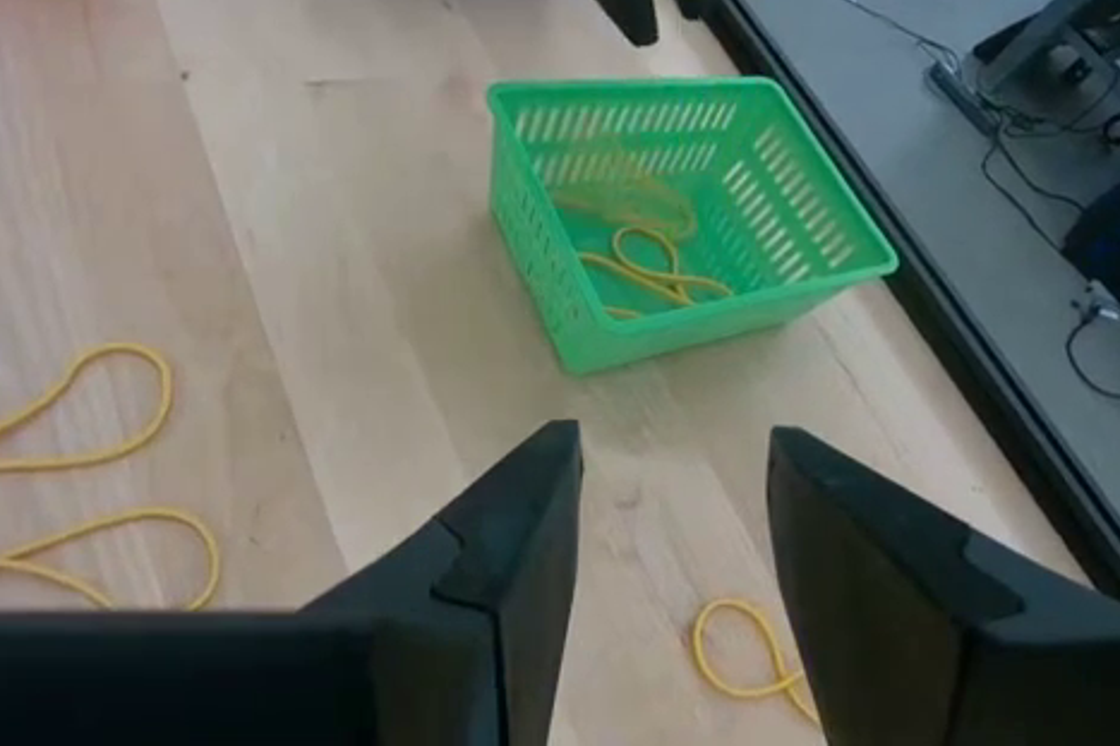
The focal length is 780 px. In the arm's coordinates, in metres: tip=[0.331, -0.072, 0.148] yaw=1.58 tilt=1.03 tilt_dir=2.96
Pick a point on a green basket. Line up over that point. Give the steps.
Green basket: at (706, 135)
Where the gripper would land: (470, 685)
Offset right in the picture ≈ 0.080 m
Offset up in the picture ≈ 0.240 m
Picture right, in the arm's axes = (cos(yaw), sin(yaw)) = (cos(1.58), sin(1.58)) = (-0.009, 1.000)
Picture up, in the arm's axes = (-sin(yaw), cos(yaw)) = (-1.000, -0.009)
Move = offset right * picture right + offset up * picture up = 0.080 * (-0.009, 1.000) + 0.240 * (-1.000, -0.009) = (-0.241, 0.078) m
New position = tip + move = (0.331, -0.072) + (-0.241, 0.078) = (0.090, 0.006) m
Distance to move = sqrt((-0.241)^2 + 0.078^2) = 0.253 m
Lined up to begin with (within 0.02 m)? 0.253 >= 0.02, so no
